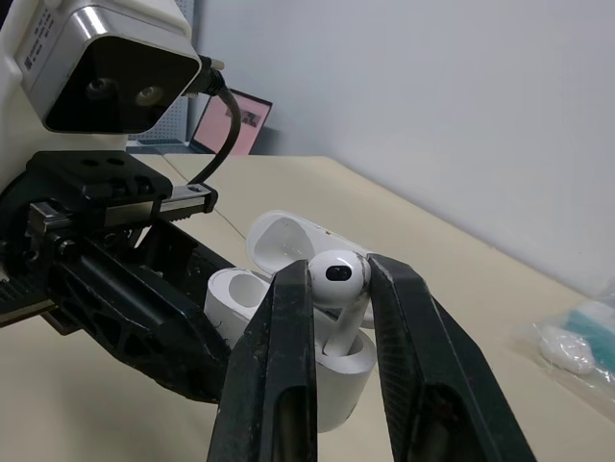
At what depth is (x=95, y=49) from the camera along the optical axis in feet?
0.31

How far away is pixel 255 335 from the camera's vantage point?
6.9 centimetres

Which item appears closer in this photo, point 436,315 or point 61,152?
point 436,315

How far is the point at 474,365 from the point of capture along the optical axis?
6.2cm

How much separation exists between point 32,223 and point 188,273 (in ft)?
0.17

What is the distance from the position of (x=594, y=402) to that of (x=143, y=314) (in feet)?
1.37

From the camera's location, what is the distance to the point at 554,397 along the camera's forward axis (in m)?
0.34

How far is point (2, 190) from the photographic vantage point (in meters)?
0.12

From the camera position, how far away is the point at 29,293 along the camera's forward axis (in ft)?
0.40

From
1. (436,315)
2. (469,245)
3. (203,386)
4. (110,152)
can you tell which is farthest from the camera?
(469,245)

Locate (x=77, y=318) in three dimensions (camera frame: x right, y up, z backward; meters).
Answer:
(-0.070, -0.026, -0.112)

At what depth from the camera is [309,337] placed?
0.07 m

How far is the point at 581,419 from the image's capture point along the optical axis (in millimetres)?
326

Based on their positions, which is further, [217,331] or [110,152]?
[110,152]

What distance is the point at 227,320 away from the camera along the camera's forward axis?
0.10 m

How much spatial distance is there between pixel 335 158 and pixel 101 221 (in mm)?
784

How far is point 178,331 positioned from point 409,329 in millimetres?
61

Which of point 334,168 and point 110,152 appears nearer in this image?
point 110,152

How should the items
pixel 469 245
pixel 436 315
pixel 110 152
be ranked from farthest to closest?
pixel 469 245 → pixel 110 152 → pixel 436 315

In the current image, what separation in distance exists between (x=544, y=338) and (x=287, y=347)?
0.44 metres

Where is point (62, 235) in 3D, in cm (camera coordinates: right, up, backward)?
(-7.4, -0.1, -11.2)

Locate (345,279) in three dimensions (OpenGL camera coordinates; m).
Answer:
(0.009, -0.012, -0.091)
